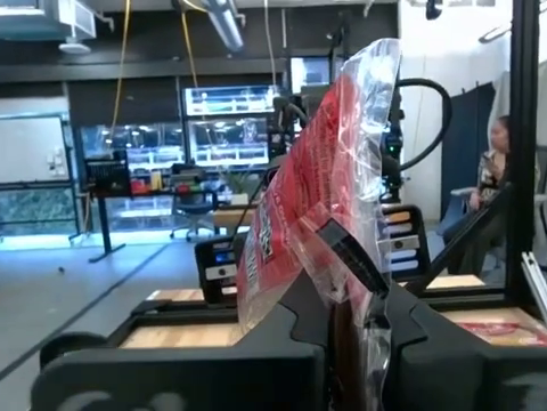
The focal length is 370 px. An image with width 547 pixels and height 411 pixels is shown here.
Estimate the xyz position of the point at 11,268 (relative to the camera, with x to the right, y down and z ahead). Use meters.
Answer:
(-2.739, 0.667, 4.075)

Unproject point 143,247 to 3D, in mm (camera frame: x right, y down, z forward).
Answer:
(-1563, 504, 4586)

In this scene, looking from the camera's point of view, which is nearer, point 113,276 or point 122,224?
point 113,276

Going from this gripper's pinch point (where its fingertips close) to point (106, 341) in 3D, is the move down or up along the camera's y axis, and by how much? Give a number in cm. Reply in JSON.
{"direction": "down", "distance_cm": 20.0}

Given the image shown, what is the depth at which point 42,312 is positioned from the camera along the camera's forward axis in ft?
9.517

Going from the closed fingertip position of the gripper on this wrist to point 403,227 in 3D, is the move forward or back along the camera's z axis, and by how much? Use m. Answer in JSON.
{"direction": "forward", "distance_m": 0.175}

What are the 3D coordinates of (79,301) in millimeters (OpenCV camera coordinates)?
(-1540, 769, 3048)

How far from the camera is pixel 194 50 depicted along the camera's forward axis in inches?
168.39

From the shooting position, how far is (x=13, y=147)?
455.8 cm

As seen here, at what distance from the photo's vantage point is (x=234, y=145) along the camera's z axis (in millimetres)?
4385

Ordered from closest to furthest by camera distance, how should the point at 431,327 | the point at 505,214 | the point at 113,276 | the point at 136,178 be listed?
1. the point at 431,327
2. the point at 505,214
3. the point at 113,276
4. the point at 136,178

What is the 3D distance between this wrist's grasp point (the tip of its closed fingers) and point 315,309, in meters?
0.039

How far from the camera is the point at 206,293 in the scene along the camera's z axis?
31.5cm

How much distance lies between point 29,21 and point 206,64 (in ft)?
5.634

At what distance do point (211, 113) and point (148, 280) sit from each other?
6.606ft

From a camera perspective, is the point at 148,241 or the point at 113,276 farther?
the point at 148,241

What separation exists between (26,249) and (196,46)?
325.0 centimetres

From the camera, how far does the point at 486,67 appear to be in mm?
3827

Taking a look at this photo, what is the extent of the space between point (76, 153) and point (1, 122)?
92.0 centimetres

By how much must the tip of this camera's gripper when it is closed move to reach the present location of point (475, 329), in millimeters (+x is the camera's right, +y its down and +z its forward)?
(330, 194, 497)

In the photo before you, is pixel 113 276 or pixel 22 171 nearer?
pixel 113 276

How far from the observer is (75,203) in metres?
4.607

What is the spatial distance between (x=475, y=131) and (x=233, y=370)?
3.885m

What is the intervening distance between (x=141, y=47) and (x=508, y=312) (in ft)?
15.071

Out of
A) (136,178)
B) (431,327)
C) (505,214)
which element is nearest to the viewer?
(431,327)

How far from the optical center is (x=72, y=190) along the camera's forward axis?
459.4 centimetres

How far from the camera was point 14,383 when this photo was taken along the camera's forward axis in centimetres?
201.3
